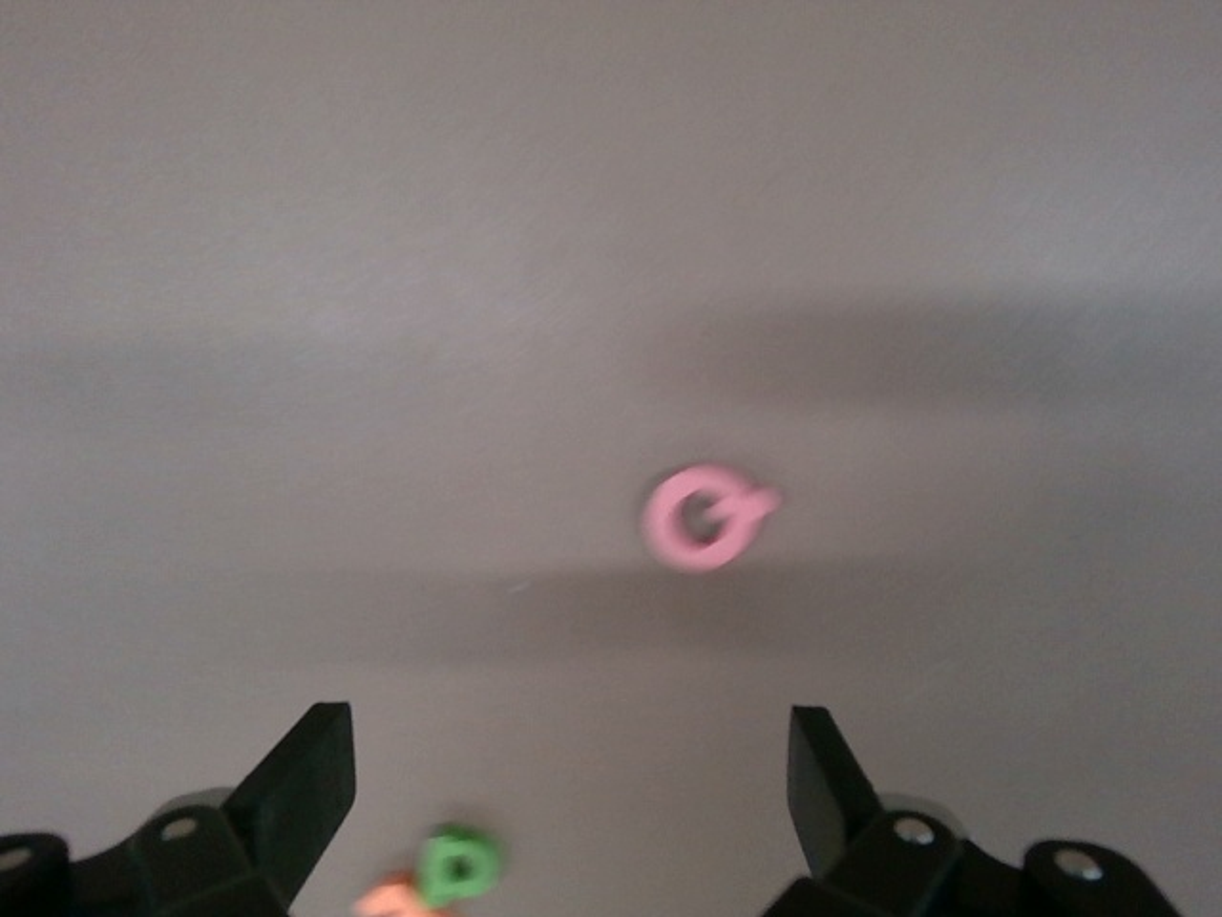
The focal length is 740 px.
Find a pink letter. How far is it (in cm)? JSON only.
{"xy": [703, 520], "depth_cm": 24.2}
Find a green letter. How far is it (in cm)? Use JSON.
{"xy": [457, 864], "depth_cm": 27.5}
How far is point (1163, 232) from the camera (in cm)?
21.2
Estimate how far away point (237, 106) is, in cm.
23.2
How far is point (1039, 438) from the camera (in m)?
0.226
